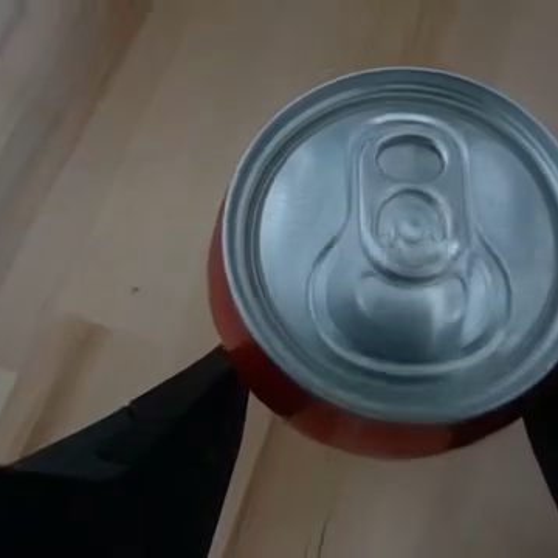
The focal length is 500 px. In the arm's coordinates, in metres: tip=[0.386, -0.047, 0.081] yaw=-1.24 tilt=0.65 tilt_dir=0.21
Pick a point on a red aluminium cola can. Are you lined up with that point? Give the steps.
Red aluminium cola can: at (403, 258)
Spot straight below the gripper: (386, 371)
Offset right in the picture ≈ -0.003 m
Offset up in the picture ≈ 0.012 m
Picture right, in the arm's axes = (cos(yaw), sin(yaw)) = (cos(-1.24), sin(-1.24)) = (0.325, -0.946)
Picture up, in the arm's axes = (-sin(yaw), cos(yaw)) = (0.946, 0.325)
Move = offset right · picture right + offset up · picture up = -0.003 · (0.325, -0.946) + 0.012 · (0.946, 0.325) = (0.010, 0.007) m
New position = tip + move = (0.386, -0.047) + (0.010, 0.007) = (0.396, -0.040) m
Length of the move = √(0.010² + 0.007²) = 0.012 m
Lined up (within 0.02 m)? 0.012 < 0.02, so yes
